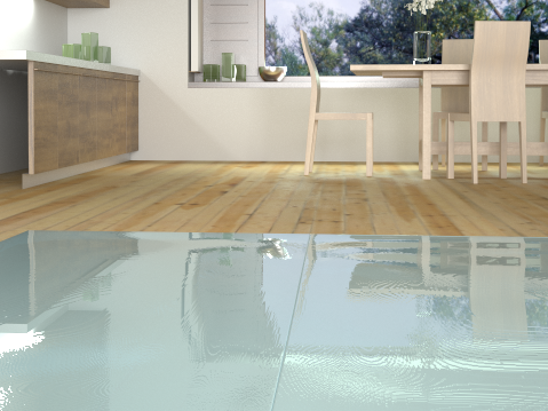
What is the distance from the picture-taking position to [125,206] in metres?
4.91

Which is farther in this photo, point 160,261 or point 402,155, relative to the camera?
point 402,155

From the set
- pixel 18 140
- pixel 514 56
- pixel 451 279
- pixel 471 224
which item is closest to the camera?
pixel 451 279

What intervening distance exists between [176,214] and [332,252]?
4.29 ft

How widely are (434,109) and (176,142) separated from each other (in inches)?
88.9

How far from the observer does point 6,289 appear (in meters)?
2.72

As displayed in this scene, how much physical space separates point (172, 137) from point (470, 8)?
2910 millimetres

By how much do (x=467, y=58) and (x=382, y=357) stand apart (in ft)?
20.8

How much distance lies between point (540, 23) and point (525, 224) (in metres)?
5.25

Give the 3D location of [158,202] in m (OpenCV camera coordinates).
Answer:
(-0.59, -0.02, 5.14)

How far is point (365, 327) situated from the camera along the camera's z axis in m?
2.28

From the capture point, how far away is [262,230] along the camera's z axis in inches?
158

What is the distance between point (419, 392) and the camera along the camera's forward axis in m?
1.79

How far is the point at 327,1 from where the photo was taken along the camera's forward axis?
9122 mm

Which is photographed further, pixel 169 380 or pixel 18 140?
pixel 18 140

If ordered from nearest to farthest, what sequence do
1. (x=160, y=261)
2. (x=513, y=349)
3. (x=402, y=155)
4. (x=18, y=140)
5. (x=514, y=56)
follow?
(x=513, y=349) < (x=160, y=261) < (x=514, y=56) < (x=18, y=140) < (x=402, y=155)

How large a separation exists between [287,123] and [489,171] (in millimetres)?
1970

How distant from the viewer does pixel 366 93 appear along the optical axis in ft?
28.7

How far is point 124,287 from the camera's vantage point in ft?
9.02

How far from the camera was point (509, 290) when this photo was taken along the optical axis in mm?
2756

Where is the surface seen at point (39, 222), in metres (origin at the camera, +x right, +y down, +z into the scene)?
(-0.98, 0.07, 4.23)

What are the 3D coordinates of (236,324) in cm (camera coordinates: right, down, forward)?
(-9, 27, 231)
